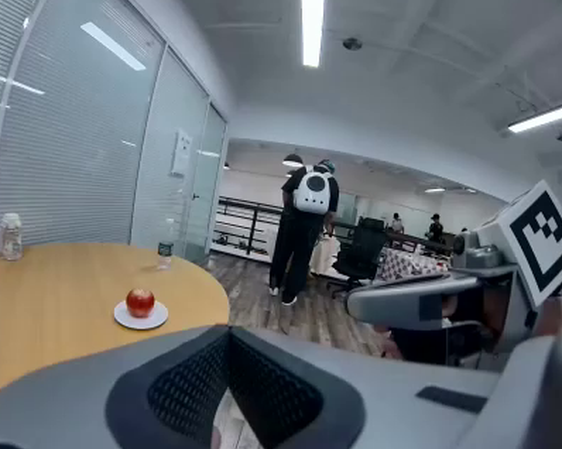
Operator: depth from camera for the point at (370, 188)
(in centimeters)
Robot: 508.2 cm
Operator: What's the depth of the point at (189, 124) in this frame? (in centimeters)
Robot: 209.8 cm
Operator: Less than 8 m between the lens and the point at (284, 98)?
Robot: Yes
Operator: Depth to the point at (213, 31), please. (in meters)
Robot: 2.074 m
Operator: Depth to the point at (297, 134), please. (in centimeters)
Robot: 351.1 cm
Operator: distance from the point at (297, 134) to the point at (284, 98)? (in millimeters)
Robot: 699 mm
